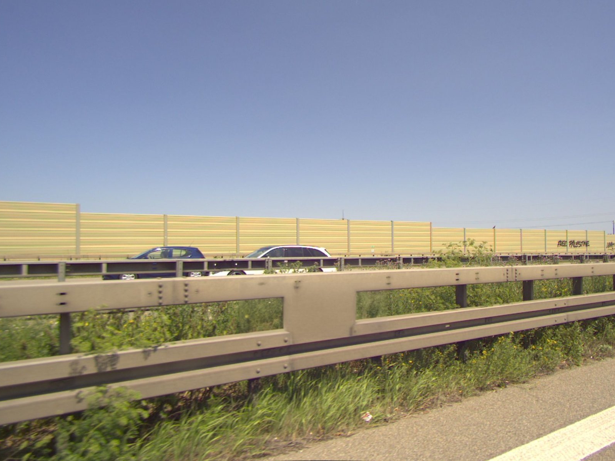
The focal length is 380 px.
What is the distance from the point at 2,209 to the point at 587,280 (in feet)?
88.9

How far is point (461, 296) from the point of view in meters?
4.50

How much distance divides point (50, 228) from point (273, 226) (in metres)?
14.2

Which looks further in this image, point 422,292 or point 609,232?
point 609,232

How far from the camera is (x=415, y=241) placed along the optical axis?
1452 inches

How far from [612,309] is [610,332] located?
34 centimetres

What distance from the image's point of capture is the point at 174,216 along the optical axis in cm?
2638

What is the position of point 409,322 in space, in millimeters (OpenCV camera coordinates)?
(962, 829, 3507)

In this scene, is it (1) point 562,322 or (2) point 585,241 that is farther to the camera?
(2) point 585,241

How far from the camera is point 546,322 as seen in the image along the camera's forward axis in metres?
4.66

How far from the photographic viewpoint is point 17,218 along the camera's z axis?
73.3 feet

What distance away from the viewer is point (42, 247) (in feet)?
75.0

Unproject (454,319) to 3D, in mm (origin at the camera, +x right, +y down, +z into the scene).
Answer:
(1543, 897, 3886)

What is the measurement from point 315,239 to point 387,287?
2796 cm

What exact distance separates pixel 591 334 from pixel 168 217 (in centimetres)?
2497

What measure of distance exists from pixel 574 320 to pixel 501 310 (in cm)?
224

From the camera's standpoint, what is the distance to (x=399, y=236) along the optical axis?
118ft

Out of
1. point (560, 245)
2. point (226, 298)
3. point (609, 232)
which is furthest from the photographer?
point (609, 232)

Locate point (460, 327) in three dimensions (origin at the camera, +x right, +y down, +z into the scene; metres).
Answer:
(1.64, 0.99, 3.97)

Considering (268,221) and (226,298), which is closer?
(226,298)

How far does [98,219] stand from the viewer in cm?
2426

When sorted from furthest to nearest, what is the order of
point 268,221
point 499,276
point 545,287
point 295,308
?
point 268,221, point 545,287, point 499,276, point 295,308

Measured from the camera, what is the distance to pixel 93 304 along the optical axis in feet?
8.19
